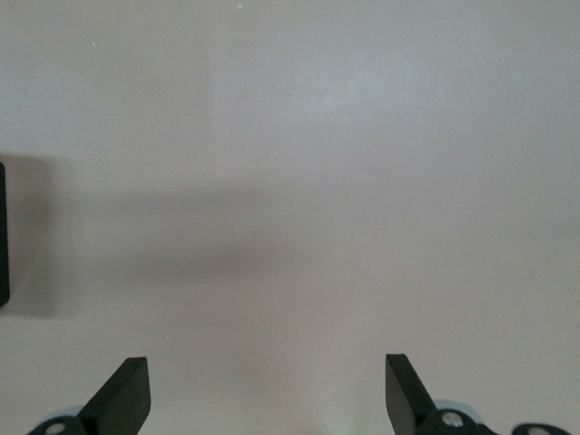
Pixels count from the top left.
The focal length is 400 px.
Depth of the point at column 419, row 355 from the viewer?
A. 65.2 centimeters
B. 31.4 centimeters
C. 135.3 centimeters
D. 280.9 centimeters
A.

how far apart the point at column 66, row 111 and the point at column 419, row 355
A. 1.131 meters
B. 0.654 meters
B.

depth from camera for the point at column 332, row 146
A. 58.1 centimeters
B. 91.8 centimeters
A.

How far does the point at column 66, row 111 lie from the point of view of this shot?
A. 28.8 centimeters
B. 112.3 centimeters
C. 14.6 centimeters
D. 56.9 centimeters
D.

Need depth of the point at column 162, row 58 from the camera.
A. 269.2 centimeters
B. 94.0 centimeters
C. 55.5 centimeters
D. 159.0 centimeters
C.

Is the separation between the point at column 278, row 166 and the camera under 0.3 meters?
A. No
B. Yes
A.

